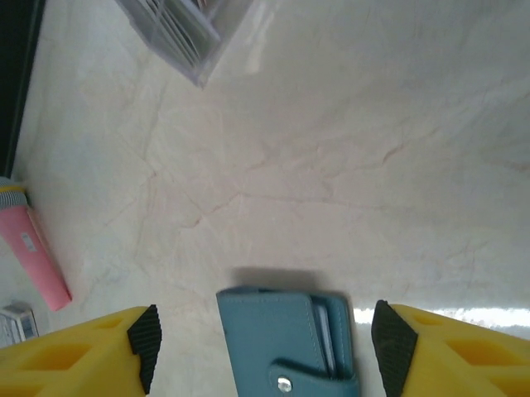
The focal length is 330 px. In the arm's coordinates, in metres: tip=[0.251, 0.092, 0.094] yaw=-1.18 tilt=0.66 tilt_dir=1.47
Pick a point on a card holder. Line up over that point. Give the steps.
Card holder: pixel (287, 338)
Going straight down, the gripper lands at: (363, 244)
Gap right in the picture ≈ -0.037 m
Gap up in the picture ≈ -0.059 m
Picture right, in the arm's axes = (cos(yaw), sin(yaw)) = (cos(-1.18), sin(-1.18)) = (0.381, -0.925)
Picture up, in the arm's axes = (-sin(yaw), cos(yaw)) = (0.925, 0.381)
Move = gap right * picture right + gap up * picture up = -0.037 * (0.381, -0.925) + (-0.059) * (0.925, 0.381) = (-0.069, 0.012) m
Goal = tip + move = (0.251, 0.092) + (-0.069, 0.012) = (0.182, 0.104) m
Distance to move = sqrt((-0.069)^2 + 0.012^2) = 0.070 m
Lined up before moving (within 0.02 m)? 0.070 >= 0.02, so no
